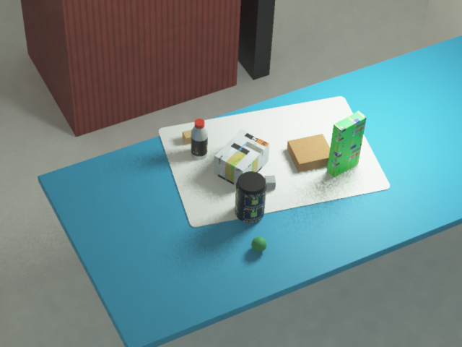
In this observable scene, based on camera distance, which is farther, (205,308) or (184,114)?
(184,114)

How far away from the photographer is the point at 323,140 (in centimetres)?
320.6

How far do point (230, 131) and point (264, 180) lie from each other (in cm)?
36.1

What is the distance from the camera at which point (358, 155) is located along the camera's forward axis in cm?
316.0

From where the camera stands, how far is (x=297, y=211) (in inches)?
120.60

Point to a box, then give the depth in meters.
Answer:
(309, 152), 3.172 meters

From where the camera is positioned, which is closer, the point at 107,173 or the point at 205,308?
the point at 205,308

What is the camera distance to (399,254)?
3885 mm

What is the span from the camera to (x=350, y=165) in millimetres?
3168

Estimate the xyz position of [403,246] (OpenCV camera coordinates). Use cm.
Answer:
(48.5, 20.4, 301.4)

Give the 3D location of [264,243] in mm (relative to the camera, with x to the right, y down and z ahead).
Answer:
(92, 193, 2933)

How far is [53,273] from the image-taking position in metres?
3.77

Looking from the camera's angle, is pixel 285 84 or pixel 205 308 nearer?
pixel 205 308

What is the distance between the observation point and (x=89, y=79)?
159.57 inches

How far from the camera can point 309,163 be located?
3.15 m

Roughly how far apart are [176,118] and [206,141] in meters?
1.20

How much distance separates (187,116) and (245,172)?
1.40m

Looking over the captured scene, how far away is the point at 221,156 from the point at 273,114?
315 millimetres
